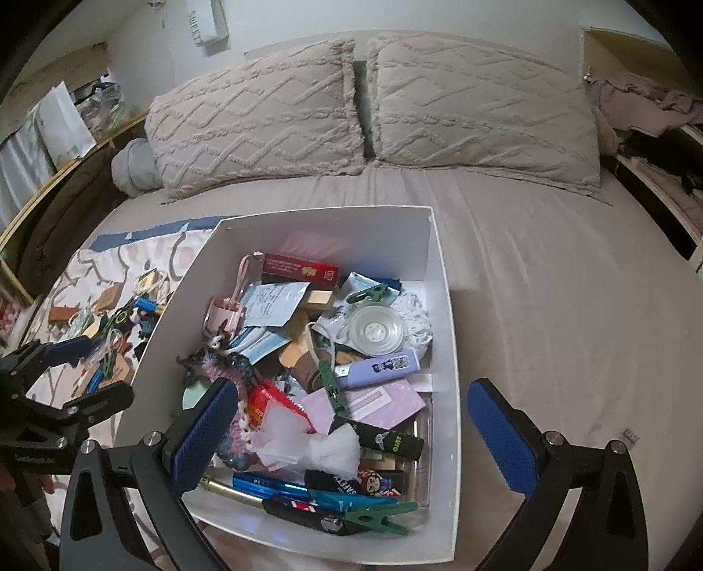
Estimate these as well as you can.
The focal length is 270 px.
1. Let me check the distance from the spot at <245, 285> to the spot at <187, 250>. In centimetres, please.
20.3 centimetres
2. How far is the spot at <178, 339> from where the picture was taken in centimetres?
23.4 centimetres
3. Estimate the extra distance from the camera to the spot at <463, 127> compared with the spot at <187, 250>. In centimetres, please.
7.5 centimetres
4. How far does the camera sit from the spot at <522, 171> in centimetres?
53.0 centimetres
5. How much distance separates the camera from the spot at <364, 184> in centimetres?
56.9 centimetres
6. Is the spot at <245, 285> more in the foreground than the spot at <191, 374>? (Y/N)
N
7. Let me check the distance from the spot at <191, 374> to the spot at <522, 171>. In centimetres, please.
77.0 centimetres
